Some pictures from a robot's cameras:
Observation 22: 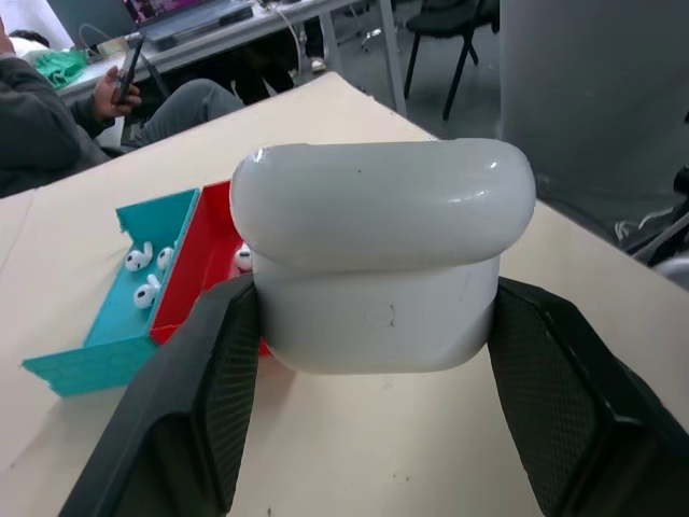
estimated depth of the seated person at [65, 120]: 0.84 m.
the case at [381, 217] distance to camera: 0.07 m.
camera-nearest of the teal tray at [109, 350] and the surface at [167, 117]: The teal tray at [109, 350].
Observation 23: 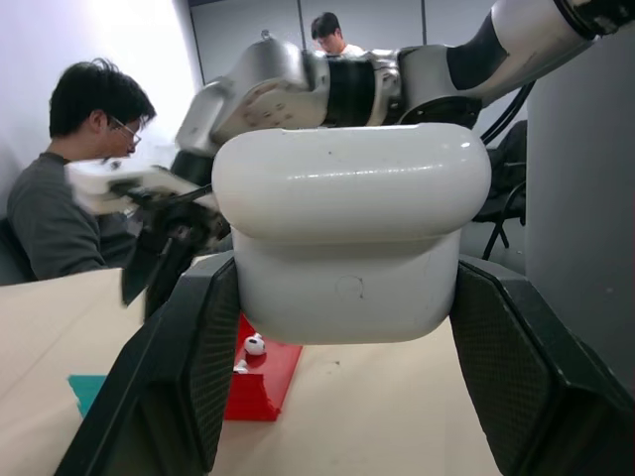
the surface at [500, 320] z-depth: 0.07 m.
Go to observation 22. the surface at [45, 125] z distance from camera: 0.81 m.
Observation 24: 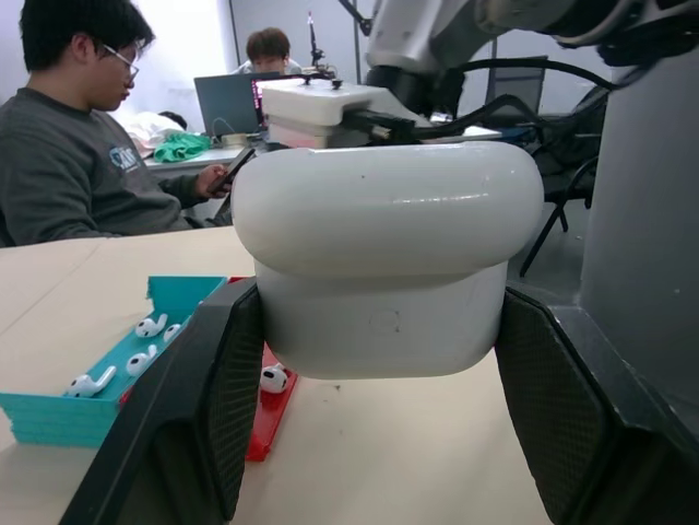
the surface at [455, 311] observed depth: 0.08 m.
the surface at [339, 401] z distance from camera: 0.28 m.
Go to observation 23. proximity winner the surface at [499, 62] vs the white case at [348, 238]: The white case at [348, 238].
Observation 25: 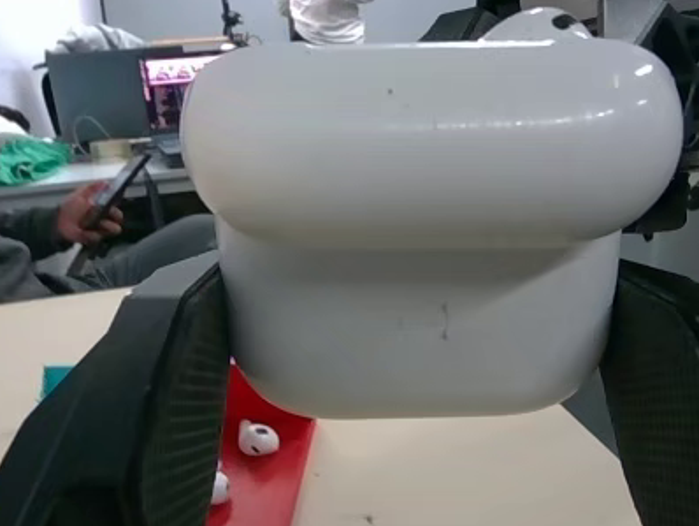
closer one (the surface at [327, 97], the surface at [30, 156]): The surface at [327, 97].
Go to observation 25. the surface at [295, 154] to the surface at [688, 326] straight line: 0.05 m.
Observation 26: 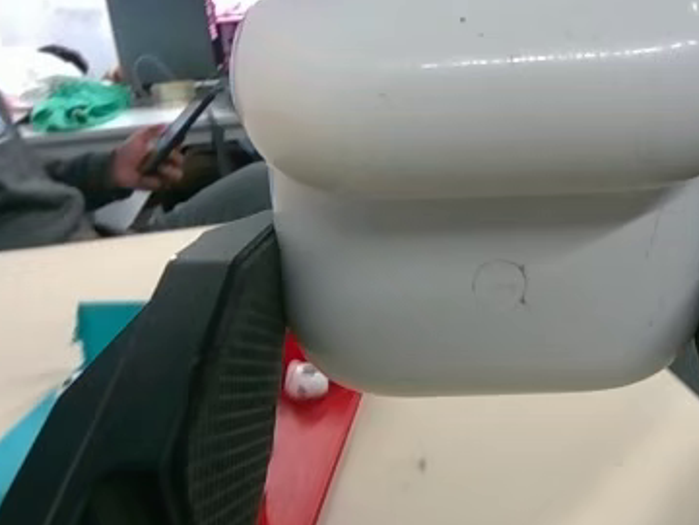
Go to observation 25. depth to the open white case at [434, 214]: 0.07 m.
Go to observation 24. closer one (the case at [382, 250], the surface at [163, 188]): The case at [382, 250].
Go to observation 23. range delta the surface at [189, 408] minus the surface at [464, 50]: -0.23 m.
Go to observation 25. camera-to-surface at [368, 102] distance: 0.07 m.
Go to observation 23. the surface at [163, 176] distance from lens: 0.23 m.
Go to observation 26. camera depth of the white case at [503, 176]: 0.08 m.
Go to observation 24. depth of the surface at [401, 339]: 0.09 m.
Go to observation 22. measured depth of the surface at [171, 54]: 1.17 m.
